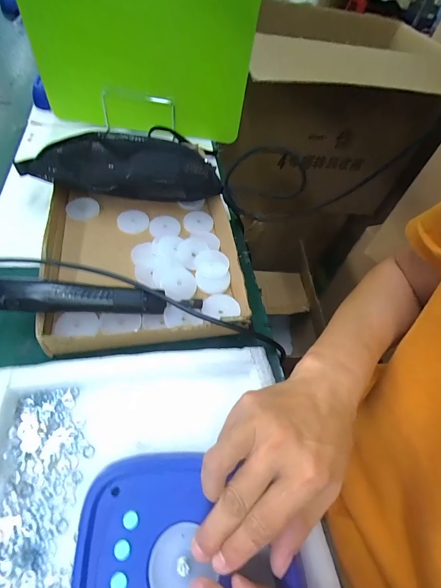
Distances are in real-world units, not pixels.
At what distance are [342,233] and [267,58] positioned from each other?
2.305ft

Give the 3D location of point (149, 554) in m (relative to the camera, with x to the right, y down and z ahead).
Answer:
(-0.054, 0.197, 0.229)

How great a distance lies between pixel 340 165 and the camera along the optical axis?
1.023 metres

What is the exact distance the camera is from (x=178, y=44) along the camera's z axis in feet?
1.842

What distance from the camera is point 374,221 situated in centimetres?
120.5

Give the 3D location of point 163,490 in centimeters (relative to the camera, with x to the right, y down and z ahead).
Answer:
(-4.8, 16.4, 25.4)

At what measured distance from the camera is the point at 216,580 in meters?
0.220

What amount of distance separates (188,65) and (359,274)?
73.3 centimetres

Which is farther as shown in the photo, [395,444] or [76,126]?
[76,126]

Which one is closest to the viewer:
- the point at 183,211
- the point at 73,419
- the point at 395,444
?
the point at 73,419

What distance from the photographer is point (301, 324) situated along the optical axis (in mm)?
1146

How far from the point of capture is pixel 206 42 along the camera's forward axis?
0.565m

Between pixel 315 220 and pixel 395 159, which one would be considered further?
pixel 315 220

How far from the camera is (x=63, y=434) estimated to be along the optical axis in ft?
0.967

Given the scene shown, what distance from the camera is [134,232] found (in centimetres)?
50.1

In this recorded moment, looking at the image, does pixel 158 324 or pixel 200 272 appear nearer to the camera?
pixel 158 324

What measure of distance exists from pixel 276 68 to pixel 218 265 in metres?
0.647

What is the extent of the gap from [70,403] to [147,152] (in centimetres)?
39.7

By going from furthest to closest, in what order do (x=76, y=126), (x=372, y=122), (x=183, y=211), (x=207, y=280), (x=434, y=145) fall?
(x=434, y=145) → (x=372, y=122) → (x=76, y=126) → (x=183, y=211) → (x=207, y=280)

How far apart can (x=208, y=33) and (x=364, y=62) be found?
1.417ft

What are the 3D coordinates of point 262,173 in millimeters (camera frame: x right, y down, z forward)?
(140, -406, 1039)

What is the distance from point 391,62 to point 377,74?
1.50 inches

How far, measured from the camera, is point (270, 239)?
1.244m
